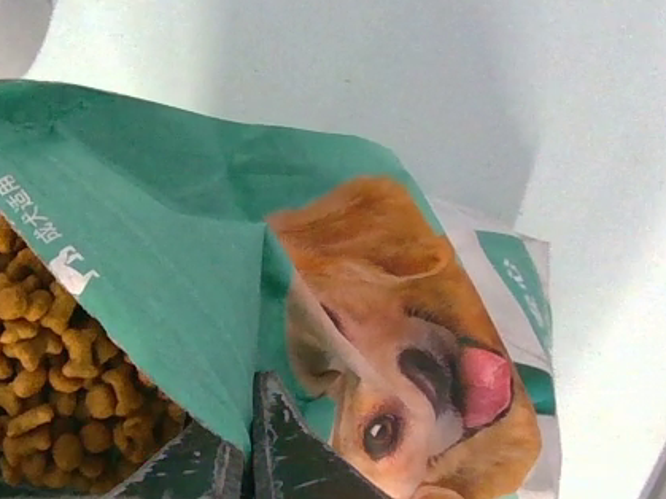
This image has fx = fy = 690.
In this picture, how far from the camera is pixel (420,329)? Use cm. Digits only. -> 18.2
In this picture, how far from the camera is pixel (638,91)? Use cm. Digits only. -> 48.9
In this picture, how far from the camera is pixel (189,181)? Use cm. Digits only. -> 16.3
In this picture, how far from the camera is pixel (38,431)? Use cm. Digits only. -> 13.2
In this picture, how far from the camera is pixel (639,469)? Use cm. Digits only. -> 51.2
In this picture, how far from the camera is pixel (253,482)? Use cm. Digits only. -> 8.5
